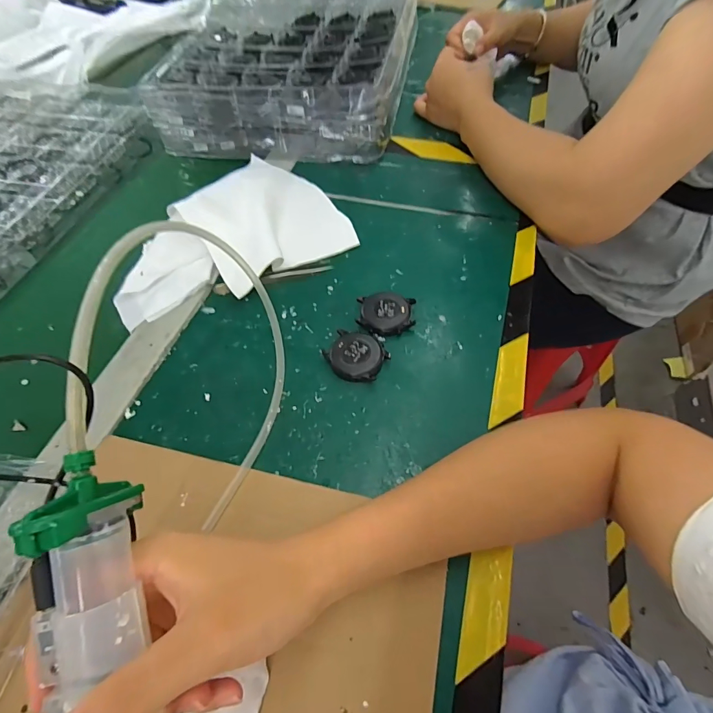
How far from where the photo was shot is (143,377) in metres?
0.33

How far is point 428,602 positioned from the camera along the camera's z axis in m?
0.24

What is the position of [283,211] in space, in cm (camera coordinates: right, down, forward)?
(-7.9, -15.8, 42.8)

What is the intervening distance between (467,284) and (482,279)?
16mm

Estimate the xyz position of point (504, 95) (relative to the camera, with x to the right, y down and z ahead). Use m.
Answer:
(0.227, -0.399, 0.600)

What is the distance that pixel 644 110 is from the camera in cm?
32.7

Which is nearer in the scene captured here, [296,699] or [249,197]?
[296,699]

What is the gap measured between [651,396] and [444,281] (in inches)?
42.81

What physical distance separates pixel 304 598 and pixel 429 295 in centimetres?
27.7

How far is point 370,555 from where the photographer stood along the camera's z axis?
0.648ft

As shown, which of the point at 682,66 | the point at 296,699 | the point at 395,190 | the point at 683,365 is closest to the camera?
the point at 296,699

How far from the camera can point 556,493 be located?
220 millimetres

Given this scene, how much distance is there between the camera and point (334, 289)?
38.4 cm

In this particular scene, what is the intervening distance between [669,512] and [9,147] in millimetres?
766

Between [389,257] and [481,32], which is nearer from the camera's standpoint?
[389,257]

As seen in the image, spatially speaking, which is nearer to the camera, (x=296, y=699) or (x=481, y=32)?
(x=296, y=699)

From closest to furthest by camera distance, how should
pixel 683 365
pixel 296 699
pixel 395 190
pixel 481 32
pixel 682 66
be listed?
pixel 296 699 < pixel 682 66 < pixel 395 190 < pixel 481 32 < pixel 683 365

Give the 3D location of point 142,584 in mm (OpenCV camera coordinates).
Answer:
(-88, 94, 161)

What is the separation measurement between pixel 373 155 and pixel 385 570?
1.524ft

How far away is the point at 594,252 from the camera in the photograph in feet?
1.86

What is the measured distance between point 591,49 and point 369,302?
0.42 m

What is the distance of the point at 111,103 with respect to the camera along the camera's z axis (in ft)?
1.83

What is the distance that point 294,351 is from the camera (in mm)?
346
